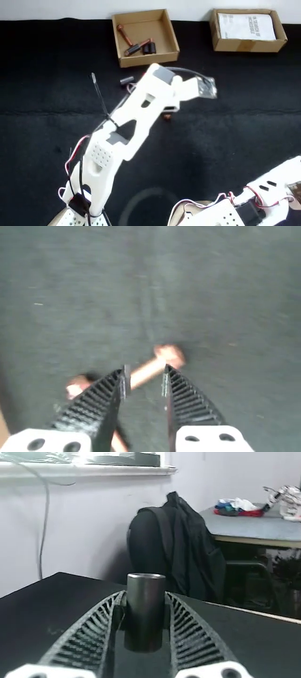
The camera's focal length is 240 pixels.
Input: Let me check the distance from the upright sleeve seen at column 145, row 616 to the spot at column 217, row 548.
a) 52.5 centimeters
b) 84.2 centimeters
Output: b
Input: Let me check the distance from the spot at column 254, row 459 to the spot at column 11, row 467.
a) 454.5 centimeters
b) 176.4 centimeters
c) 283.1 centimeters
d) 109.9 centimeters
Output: b
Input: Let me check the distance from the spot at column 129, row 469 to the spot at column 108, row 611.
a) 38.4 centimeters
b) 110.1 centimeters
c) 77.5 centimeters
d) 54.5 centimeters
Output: c
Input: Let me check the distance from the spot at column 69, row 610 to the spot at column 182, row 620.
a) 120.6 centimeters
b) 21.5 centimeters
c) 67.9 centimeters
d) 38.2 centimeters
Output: d
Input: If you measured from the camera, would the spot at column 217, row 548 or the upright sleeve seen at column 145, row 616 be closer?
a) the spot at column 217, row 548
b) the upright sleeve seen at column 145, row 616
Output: b
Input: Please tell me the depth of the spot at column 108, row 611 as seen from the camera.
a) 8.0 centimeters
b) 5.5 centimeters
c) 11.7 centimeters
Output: c
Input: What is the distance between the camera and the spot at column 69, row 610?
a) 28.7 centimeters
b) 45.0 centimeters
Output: b
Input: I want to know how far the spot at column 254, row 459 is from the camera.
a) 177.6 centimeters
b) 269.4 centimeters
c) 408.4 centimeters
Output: a
